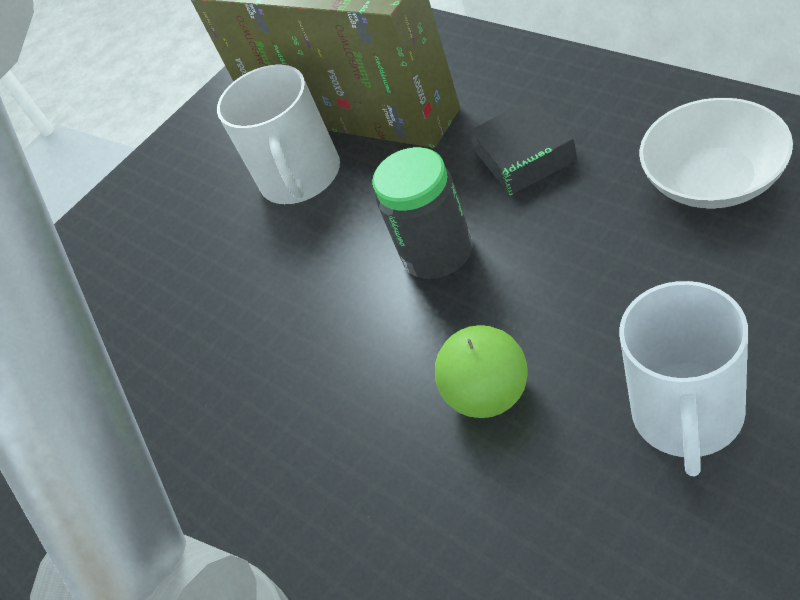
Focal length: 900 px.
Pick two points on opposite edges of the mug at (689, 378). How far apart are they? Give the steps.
Real size ≈ 7.7 cm
Edge pixels: (626, 378), (746, 378)
Size in the image = 746 − 626 = 120 px
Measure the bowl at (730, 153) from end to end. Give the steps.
Real size ≈ 12.2 cm
Edge pixels: (640, 153), (791, 153)
Size in the image = 791 − 640 = 151 px
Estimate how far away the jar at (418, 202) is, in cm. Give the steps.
Real size ≈ 11.8 cm
Edge pixels: (401, 150), (443, 276)
Size in the image = √((443 − 401)² + (276 − 150)²) = 133 px
Depth = focal length × real size / size in the image = 900 × 11.8 / 133 = 79.8 cm
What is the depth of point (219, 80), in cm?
110.3
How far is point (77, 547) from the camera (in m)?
0.484
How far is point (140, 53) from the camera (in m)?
2.817
